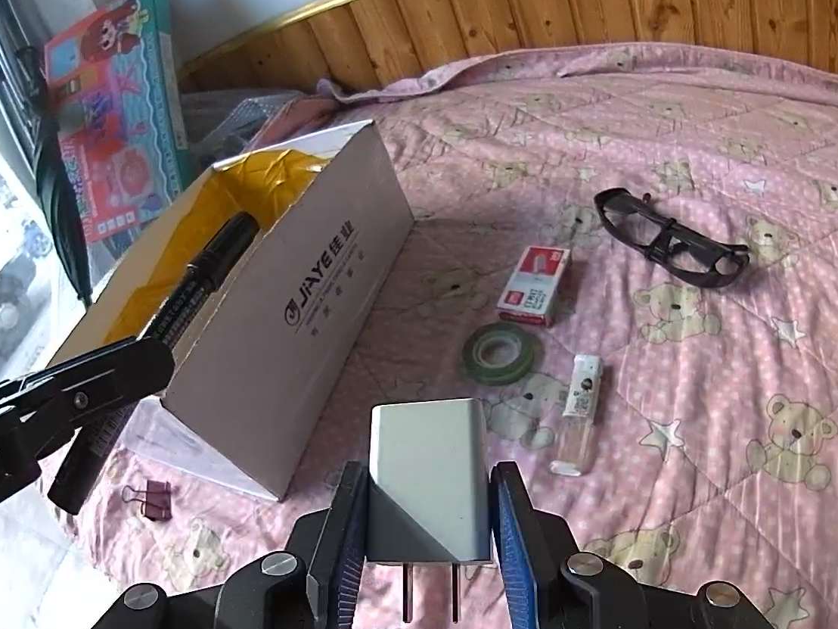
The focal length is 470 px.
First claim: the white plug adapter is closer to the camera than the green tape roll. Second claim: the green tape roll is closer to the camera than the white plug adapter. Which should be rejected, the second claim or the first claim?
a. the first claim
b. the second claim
b
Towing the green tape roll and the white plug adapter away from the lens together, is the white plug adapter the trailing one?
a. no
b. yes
b
